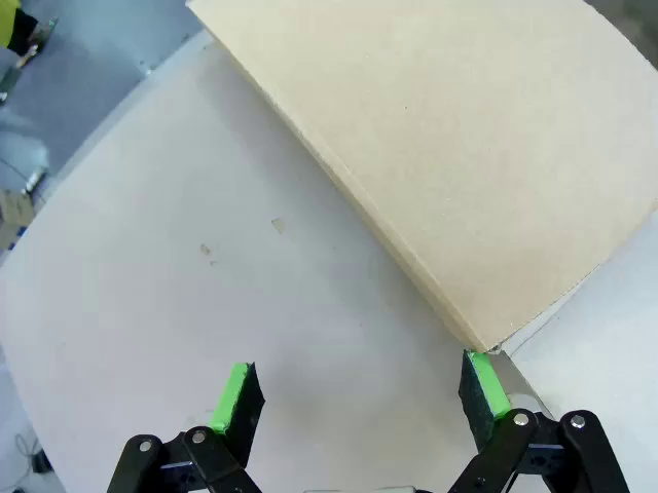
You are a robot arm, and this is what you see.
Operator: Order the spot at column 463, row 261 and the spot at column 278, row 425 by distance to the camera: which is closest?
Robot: the spot at column 463, row 261
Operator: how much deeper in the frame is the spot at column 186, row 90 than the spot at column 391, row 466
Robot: about 7.3 centimetres
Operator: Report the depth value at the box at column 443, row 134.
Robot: about 13.7 centimetres
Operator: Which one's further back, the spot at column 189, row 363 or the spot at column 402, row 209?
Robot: the spot at column 189, row 363
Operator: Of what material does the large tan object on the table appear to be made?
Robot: It appears to be cardboard.
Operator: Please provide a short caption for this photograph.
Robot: Robot gripper beside a box on a table
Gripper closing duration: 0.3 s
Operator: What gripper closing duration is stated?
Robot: 0.3 s
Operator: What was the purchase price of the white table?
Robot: The photo does not show its price.
